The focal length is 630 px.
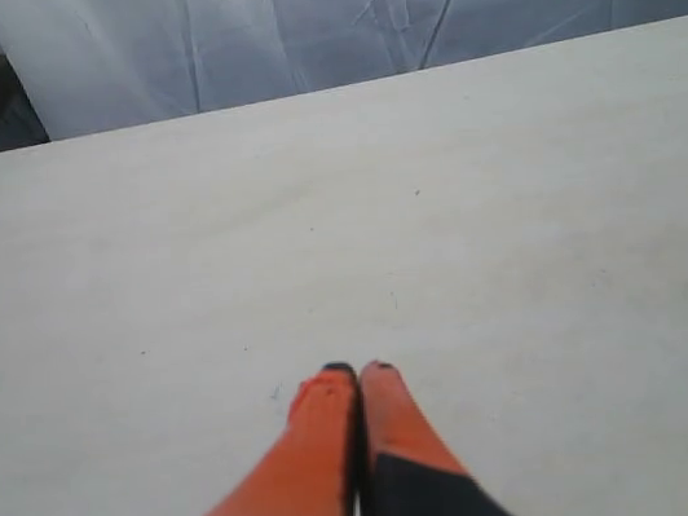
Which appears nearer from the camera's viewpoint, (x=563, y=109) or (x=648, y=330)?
(x=648, y=330)

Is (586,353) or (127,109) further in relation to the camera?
(127,109)

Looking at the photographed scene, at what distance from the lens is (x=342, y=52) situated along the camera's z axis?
0.772 m

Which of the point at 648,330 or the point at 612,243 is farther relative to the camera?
the point at 612,243

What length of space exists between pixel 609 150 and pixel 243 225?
0.913ft

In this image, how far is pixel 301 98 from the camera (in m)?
0.651

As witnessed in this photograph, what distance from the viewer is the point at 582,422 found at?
11.61 inches

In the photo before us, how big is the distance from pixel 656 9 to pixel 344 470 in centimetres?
84.1

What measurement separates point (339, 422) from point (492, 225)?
348 millimetres

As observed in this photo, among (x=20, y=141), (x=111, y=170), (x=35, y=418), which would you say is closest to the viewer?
(x=35, y=418)

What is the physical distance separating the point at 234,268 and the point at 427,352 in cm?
15.8

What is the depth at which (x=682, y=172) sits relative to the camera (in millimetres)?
432

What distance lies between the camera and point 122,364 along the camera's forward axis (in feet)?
1.260

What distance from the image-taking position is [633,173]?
0.441 m

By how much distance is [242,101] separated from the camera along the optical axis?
0.791 metres

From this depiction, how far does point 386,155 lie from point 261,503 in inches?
18.43

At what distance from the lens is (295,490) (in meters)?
0.075

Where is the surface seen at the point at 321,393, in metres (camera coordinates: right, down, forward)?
(-0.004, 0.021, 0.101)

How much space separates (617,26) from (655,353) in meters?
0.587

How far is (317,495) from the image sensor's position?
74 mm

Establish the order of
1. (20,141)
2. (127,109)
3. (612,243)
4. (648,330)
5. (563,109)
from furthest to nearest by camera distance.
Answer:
(20,141) → (127,109) → (563,109) → (612,243) → (648,330)

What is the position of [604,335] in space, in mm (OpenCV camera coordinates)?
(136, 40, 332)

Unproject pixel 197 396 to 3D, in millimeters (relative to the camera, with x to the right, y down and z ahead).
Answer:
(-80, 75, 352)
